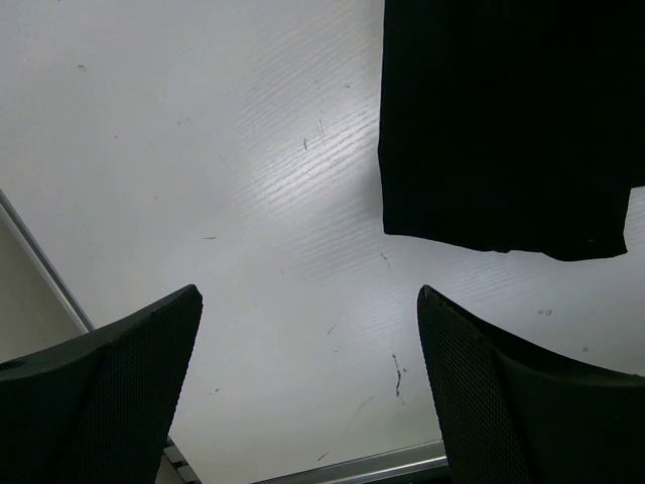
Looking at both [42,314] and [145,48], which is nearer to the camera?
[145,48]

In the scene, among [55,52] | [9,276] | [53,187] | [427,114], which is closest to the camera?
[427,114]

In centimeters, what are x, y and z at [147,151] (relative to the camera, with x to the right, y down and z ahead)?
(-14.4, -7.7, 32.4)

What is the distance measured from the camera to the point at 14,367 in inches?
2.91

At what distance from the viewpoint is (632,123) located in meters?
0.232

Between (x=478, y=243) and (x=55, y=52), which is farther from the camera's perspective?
(x=55, y=52)

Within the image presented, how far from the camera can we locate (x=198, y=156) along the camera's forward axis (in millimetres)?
314

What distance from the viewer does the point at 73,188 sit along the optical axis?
0.354 metres

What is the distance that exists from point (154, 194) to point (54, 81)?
0.123m

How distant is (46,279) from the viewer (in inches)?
16.66

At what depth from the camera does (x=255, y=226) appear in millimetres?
320

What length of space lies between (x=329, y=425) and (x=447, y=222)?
21.7 centimetres

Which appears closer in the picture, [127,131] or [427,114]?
[427,114]

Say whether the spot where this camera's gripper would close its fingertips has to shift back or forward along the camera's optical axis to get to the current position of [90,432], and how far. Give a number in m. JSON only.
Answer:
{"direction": "back", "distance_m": 0.071}

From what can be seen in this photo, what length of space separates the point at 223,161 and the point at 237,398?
0.226 meters

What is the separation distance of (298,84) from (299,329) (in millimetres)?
195

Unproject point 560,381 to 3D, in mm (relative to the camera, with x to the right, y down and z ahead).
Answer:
(37, 21, 60)

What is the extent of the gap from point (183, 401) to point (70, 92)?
304 mm

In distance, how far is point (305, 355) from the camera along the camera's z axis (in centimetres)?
34.7

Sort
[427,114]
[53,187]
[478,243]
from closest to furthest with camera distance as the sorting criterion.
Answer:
[427,114] → [478,243] → [53,187]

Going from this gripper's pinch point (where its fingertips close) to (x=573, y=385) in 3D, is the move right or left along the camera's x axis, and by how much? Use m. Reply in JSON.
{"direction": "right", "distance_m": 0.042}

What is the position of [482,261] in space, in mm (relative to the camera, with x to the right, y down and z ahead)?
(114, 11, 283)

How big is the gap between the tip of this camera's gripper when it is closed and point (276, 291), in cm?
18.9

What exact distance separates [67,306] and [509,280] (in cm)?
43.8

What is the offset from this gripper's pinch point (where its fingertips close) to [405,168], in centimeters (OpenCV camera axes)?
(6.3, -7.0, 12.3)

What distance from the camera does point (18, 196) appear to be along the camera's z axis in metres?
0.373

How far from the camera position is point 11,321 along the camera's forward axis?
40.0cm
